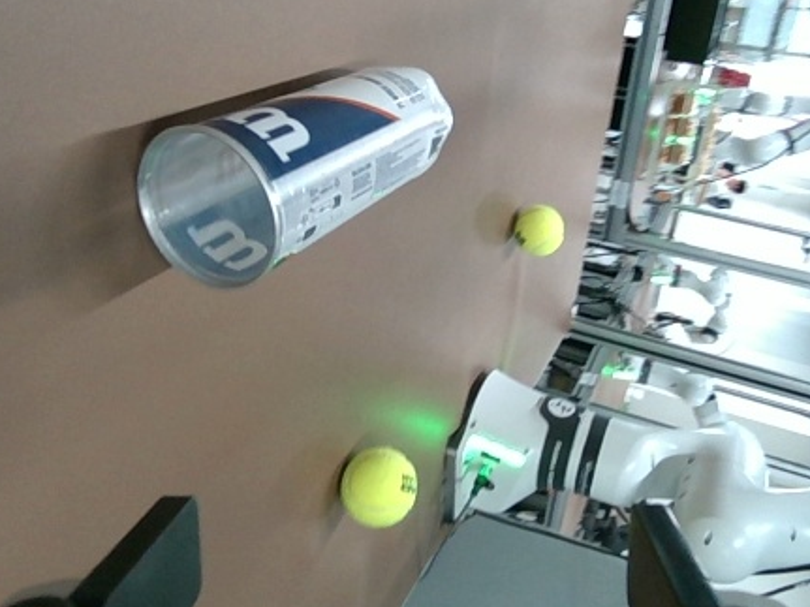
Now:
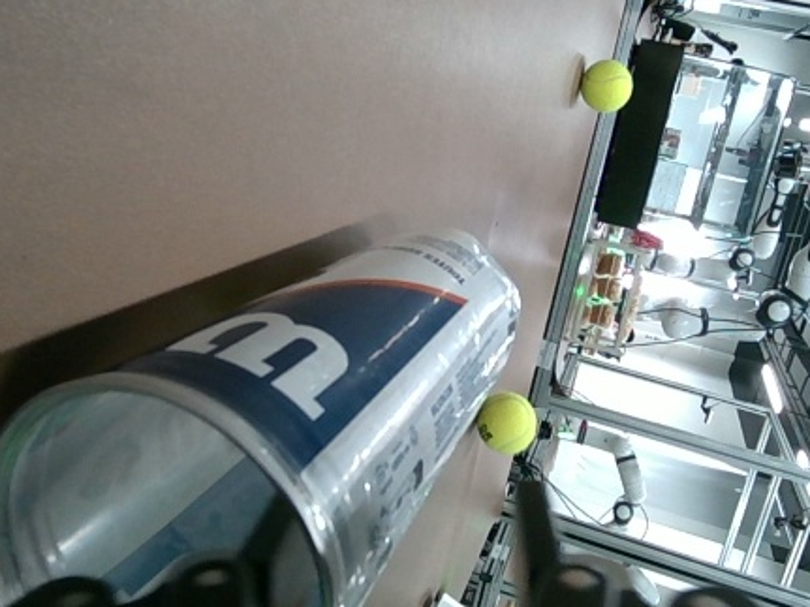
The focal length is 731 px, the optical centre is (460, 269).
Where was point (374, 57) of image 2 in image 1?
out of view
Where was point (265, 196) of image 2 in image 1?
[264, 33]
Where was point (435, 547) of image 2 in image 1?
[480, 328]
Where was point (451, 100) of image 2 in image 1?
out of view
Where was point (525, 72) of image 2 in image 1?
out of view
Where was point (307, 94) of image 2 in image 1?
out of view
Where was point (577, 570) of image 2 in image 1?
on the gripper
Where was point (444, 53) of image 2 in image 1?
out of view
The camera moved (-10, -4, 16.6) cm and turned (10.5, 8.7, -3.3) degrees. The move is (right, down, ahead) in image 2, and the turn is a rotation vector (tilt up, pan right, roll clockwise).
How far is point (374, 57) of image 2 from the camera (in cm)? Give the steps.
In image 1: out of view, so can't triangulate
Depth by eye ≈ 27.3 cm
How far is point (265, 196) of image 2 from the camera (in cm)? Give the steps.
In image 1: (264, 33)
Lens distortion: small
Corrected for the turn = (264, 33) rotated by (-10.5, -8.7, 3.3) degrees = (161, 152)
Parallax in x = 161 - 265 = -104 px
Pixels from centre = 161 - 460 = -299 px
Depth = (focal length * move right - pixels from centre * move ahead) / parallax = (731 * (-10) - (-299) * 16.6) / (-104) = (-7310 - (-4963.4)) / (-104) = -2346.6 / (-104) = 22.6 cm
